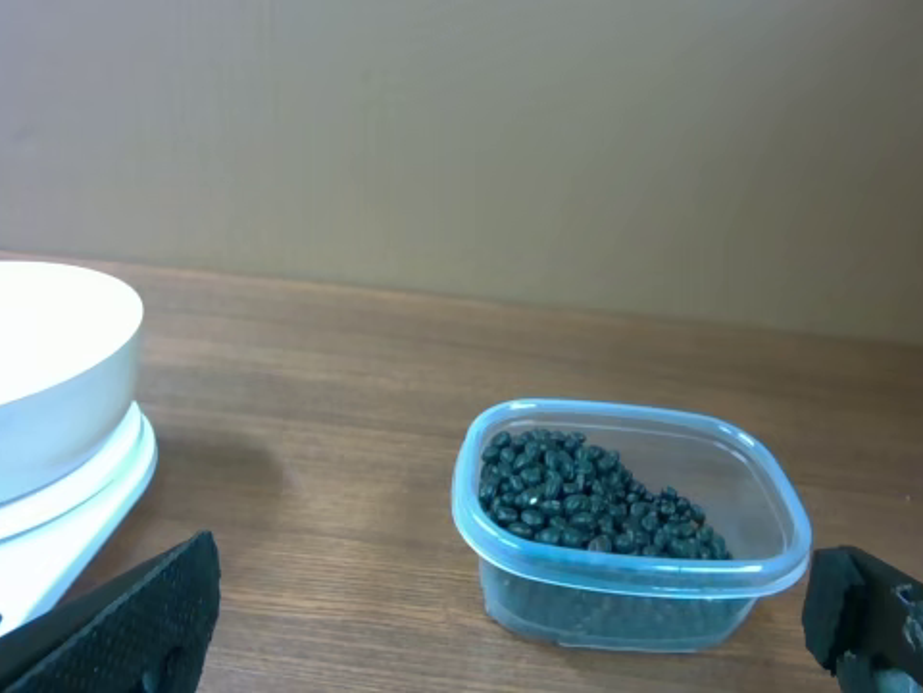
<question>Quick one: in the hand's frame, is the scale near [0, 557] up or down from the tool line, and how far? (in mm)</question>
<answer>Down by 126 mm.</answer>
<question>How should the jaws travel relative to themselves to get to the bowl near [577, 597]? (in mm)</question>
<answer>Right by 22 mm; down by 133 mm; forward by 122 mm.</answer>
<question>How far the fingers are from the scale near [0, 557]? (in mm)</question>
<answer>294 mm.</answer>
